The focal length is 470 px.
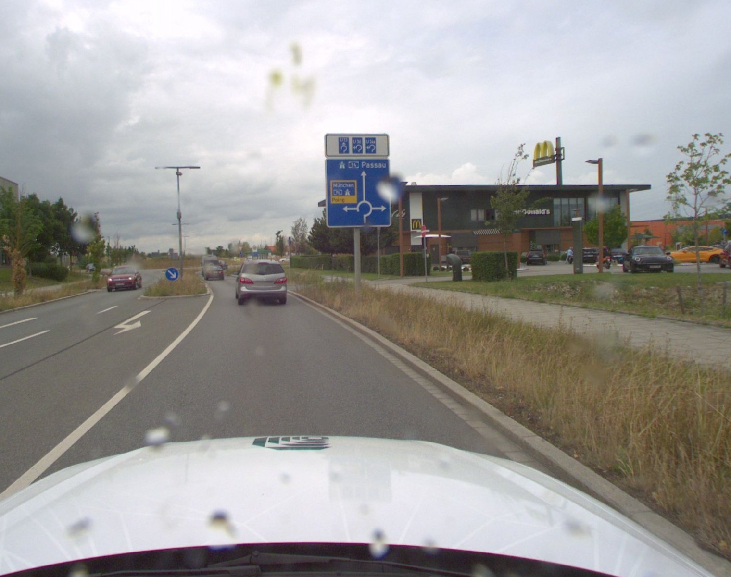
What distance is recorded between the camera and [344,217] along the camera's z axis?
17.7 m

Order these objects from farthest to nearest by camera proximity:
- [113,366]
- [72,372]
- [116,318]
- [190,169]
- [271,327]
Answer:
[190,169]
[116,318]
[271,327]
[113,366]
[72,372]

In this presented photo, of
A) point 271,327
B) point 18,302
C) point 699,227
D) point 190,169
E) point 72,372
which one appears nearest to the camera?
point 72,372

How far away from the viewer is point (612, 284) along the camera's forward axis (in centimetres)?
2045

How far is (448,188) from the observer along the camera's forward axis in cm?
5721

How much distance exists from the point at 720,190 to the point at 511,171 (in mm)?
8996

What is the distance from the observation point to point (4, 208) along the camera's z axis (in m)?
32.9

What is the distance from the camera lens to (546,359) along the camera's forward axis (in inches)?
272

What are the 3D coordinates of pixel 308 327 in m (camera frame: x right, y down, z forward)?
(-1.40, 0.90, 10.81)

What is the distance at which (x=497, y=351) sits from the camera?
24.5ft

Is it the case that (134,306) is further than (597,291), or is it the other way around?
(597,291)

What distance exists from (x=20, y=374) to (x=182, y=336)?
3.56 m

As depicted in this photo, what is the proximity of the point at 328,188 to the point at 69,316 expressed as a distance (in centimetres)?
1003

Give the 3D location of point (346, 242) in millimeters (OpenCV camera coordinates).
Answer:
(-1838, -3730, 38265)

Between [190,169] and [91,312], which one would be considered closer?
[91,312]

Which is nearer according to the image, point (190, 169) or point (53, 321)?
point (53, 321)

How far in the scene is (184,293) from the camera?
1972 centimetres

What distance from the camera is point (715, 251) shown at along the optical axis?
14.7m

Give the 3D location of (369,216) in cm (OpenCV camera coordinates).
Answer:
(1, -271, 1794)

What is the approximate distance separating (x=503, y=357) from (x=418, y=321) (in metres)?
2.43

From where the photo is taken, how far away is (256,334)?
9.57 metres

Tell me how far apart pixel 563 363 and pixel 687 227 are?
37.0 ft

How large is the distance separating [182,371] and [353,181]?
12.6 m
